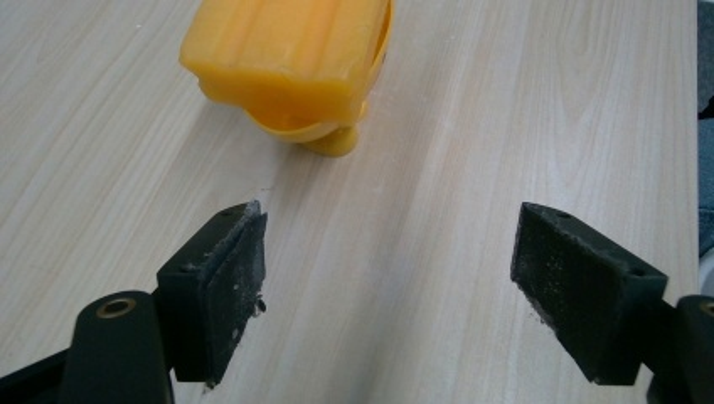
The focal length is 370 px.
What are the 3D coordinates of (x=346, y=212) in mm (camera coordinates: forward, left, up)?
(202, 5, -6)

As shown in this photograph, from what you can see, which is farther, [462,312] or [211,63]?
[462,312]

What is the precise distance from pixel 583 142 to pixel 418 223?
111 mm

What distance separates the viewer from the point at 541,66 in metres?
0.234

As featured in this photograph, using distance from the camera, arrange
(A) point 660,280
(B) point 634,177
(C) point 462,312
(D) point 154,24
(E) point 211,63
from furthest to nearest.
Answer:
(D) point 154,24
(B) point 634,177
(C) point 462,312
(E) point 211,63
(A) point 660,280

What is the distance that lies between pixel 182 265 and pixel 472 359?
15.1 cm

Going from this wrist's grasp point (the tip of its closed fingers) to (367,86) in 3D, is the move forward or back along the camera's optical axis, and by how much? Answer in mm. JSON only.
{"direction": "forward", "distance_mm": 39}

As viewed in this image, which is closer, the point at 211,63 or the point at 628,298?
the point at 628,298

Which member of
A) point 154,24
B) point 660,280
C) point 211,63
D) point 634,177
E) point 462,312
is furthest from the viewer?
point 154,24

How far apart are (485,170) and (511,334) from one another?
0.088m

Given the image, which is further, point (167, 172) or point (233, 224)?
point (167, 172)

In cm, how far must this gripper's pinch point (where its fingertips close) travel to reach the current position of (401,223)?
8.8

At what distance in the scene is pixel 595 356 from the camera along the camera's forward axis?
0.232ft

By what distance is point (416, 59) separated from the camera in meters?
0.240

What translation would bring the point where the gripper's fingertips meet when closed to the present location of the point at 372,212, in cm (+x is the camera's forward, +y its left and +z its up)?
(8.9, 0.1, 0.0)

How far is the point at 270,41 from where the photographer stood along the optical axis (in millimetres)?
137

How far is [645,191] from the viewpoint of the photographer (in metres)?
0.201

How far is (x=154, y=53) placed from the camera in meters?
0.252

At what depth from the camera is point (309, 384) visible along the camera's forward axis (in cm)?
17.1

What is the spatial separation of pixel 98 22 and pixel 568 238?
0.330 meters

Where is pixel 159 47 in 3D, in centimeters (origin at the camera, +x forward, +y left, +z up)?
(25.3, 13.7, 10.7)

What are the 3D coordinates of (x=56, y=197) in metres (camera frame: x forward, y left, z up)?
(0.213, 0.176, 0.002)

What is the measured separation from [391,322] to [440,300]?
0.027 meters

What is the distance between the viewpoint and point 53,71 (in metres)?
0.249

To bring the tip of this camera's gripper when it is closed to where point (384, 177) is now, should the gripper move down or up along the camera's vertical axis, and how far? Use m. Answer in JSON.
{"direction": "up", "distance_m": 0.020}

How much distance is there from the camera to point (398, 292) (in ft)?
0.608
